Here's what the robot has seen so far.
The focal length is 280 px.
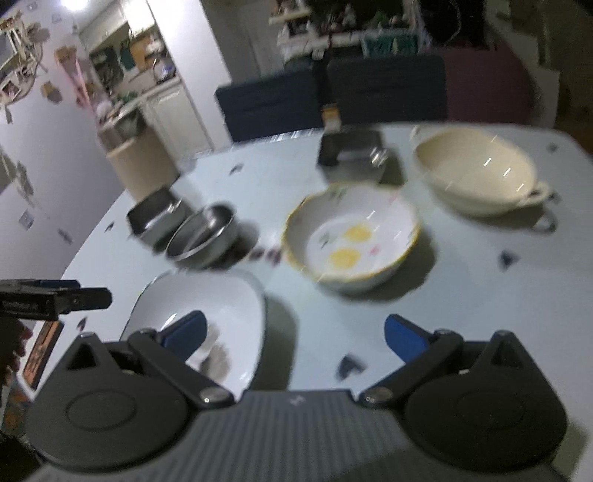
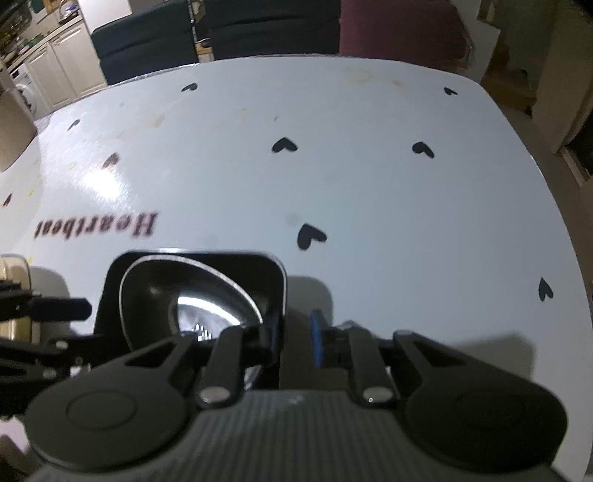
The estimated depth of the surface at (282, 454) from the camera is 3.9 cm.
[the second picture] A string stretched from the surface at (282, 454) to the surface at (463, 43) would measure 230.5 cm.
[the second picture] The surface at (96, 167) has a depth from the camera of 29.3 cm.
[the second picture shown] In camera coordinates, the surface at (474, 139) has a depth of 30.3 cm.
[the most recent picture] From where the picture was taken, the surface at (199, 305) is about 17.3 cm away.
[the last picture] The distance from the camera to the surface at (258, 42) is 62.0 cm.
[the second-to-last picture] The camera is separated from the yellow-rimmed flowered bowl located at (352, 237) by 34.2 cm.
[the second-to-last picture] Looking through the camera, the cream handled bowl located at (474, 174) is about 35.0 cm away.
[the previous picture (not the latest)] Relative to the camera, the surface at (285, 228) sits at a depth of 32.4 cm.
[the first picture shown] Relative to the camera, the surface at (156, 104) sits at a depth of 209.0 cm.
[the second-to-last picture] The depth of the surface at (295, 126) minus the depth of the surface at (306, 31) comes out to -57.7 cm.
